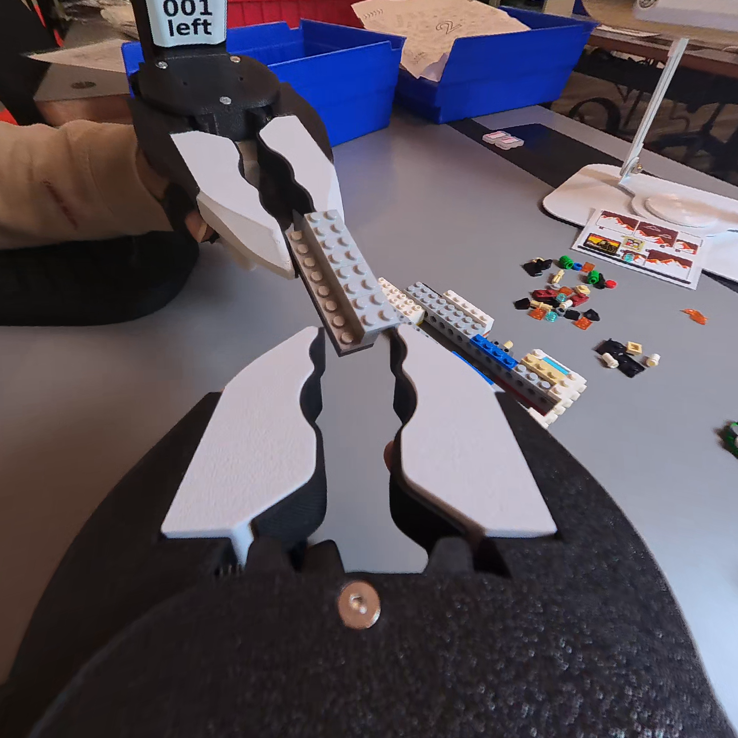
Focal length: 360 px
1. depth of the assembly at [343, 281]
Measure in mm.
144 millimetres
2. Depth estimate for point [380, 238], please. Measure in mm.
336 millimetres
3. Of the sticker sheet at [640, 244] and the white stand at [617, 189], which lies nearer to the camera?
The sticker sheet
4. Is point [564, 459] located more distant from the camera compared to point [235, 120]?
No
5. Need depth of point [301, 621] from the camera. Measure in mm.
49 millimetres
6. What's the camera depth reading for point [51, 77]? Measure in mm.
565 millimetres
7. So how far away from us is point [607, 354] in this picture? Measure in mm.
245 millimetres
8. Work out how far point [684, 120] is from the camera's viewpoint. Measure in mm.
2514 millimetres
